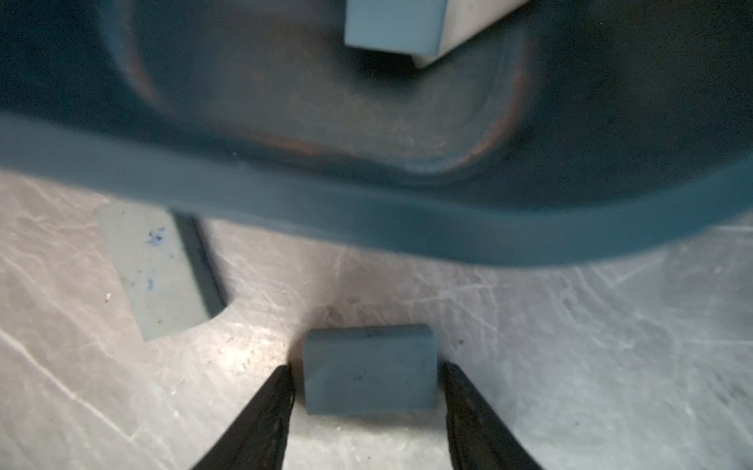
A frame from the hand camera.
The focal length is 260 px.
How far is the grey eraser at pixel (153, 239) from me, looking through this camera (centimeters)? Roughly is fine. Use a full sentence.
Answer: The z-distance from the camera to the grey eraser at pixel (153, 239) is 8 cm.
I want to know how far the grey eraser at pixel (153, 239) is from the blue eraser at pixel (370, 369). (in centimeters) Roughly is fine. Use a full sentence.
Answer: A straight line from the grey eraser at pixel (153, 239) to the blue eraser at pixel (370, 369) would be 8 cm long.
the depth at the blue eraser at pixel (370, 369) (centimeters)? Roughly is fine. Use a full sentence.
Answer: The depth of the blue eraser at pixel (370, 369) is 9 cm.
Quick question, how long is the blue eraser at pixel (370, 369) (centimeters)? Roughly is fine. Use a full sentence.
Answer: The real-world length of the blue eraser at pixel (370, 369) comes to approximately 4 cm.
